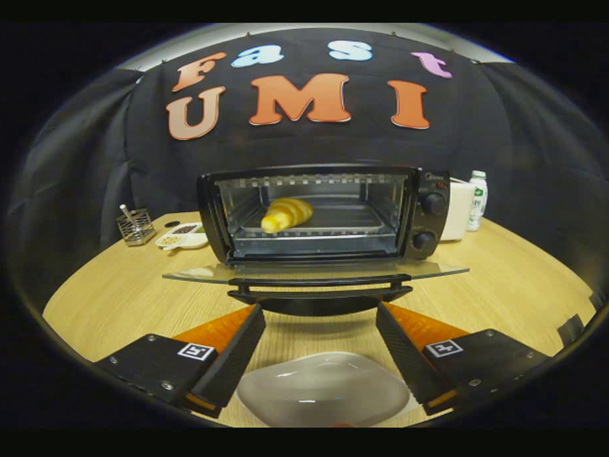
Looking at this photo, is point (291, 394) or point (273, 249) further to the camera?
point (273, 249)

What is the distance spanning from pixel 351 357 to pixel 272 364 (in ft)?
0.274

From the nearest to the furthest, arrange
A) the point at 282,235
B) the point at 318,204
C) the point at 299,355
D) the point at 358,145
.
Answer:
the point at 299,355
the point at 282,235
the point at 318,204
the point at 358,145

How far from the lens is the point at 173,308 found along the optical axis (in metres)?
0.263

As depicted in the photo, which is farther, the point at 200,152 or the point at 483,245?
the point at 200,152

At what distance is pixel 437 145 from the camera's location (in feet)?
2.432

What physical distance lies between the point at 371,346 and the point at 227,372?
18.1 cm

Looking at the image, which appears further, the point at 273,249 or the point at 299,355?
the point at 273,249

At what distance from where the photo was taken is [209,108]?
2.522 feet

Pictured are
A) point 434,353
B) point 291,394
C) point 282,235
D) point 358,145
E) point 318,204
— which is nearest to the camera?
point 434,353

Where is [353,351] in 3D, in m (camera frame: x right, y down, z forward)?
(0.050, 0.152, 0.193)

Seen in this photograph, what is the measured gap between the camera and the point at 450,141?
2.355ft

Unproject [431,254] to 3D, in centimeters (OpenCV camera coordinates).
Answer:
(21.7, 5.0, 32.4)

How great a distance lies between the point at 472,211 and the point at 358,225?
1.205 ft

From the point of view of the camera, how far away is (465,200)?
369 millimetres

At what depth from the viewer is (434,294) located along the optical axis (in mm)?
268

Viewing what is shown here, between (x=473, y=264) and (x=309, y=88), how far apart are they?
890mm

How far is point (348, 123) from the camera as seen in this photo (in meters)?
0.763

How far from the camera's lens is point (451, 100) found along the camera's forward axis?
0.629 meters

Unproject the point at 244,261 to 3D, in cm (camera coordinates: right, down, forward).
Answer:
(-10.3, 6.4, 35.4)

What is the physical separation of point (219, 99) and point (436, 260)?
105.1cm

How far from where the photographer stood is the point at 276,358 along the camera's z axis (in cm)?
19.0

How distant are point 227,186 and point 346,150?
0.640 m
